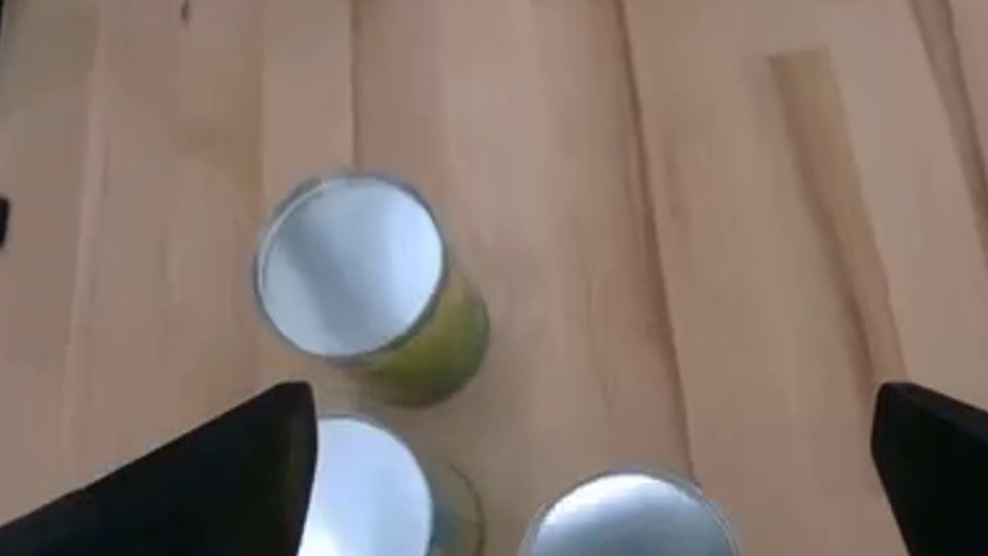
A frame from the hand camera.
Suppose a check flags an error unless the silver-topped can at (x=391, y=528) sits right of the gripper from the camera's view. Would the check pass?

no

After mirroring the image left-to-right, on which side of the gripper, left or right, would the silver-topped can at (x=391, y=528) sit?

right

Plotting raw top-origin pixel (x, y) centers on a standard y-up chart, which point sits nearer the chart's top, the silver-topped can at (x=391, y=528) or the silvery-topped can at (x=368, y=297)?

the silver-topped can

